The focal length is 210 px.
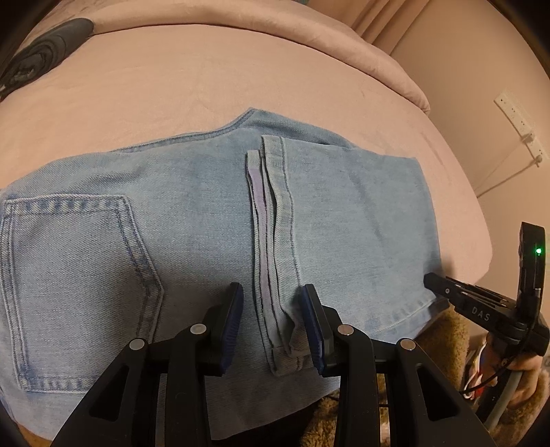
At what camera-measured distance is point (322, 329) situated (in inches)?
2.99

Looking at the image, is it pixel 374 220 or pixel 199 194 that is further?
pixel 374 220

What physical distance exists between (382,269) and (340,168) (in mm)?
91

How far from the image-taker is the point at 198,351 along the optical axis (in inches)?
2.56

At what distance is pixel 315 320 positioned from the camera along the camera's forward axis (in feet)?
0.272

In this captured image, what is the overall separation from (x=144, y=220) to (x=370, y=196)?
0.174m

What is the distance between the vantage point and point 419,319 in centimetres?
15.7

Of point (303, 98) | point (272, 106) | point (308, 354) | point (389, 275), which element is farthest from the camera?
point (303, 98)

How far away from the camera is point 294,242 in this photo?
0.424 feet

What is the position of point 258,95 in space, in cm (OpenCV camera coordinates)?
(-1.7, -15.6, 20.4)

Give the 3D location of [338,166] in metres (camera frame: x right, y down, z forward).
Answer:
(0.055, -0.057, 0.168)

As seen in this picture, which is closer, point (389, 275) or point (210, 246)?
point (210, 246)

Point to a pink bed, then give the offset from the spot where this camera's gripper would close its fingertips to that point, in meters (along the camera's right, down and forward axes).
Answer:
(172,79), offset (-0.112, -0.207, 0.040)

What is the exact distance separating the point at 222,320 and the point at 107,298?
0.206 ft

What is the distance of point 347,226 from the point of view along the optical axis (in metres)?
0.152

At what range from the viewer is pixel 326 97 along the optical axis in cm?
26.2

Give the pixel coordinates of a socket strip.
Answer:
[519,127]

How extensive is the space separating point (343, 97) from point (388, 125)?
0.319 feet

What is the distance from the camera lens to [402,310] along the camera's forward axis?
0.495 ft
